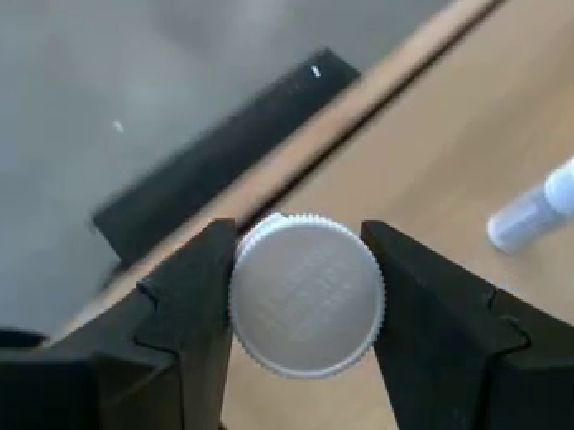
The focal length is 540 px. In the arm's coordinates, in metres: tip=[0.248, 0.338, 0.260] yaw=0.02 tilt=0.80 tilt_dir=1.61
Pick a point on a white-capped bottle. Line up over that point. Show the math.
White-capped bottle: pixel (305, 296)
Where the gripper would land: (307, 246)
Offset right in the picture ≈ -0.002 m
Offset up in the picture ≈ -0.014 m
Picture right, in the arm's axes = (cos(yaw), sin(yaw)) = (cos(0.02), sin(0.02)) = (1.000, 0.020)
Picture up, in the arm's axes = (-sin(yaw), cos(yaw)) = (-0.020, 1.000)
Move = offset right × picture right + offset up × picture up = -0.002 × (1.000, 0.020) + (-0.014) × (-0.020, 1.000) = (-0.002, -0.014) m
Target = tip + move = (0.248, 0.338) + (-0.002, -0.014) = (0.246, 0.324) m
Distance to move = √((-0.002)² + (-0.014)²) = 0.014 m
Lined up already (within 0.02 m)? 0.014 < 0.02, so yes
